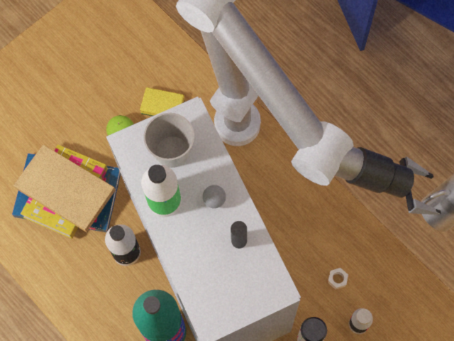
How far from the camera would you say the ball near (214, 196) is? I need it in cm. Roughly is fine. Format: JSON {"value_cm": 163}
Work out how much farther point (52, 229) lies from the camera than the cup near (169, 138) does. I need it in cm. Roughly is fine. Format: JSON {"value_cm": 28}
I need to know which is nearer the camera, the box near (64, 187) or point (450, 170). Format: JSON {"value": "box near (64, 187)"}
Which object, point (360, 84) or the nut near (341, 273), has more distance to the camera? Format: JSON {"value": "point (360, 84)"}
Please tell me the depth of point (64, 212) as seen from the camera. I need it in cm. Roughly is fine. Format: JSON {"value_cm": 195}
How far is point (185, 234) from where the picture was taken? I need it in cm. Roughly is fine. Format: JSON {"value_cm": 165}
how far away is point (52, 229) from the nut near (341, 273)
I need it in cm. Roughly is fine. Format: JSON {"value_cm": 64}
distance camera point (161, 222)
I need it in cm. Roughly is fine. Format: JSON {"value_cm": 166}
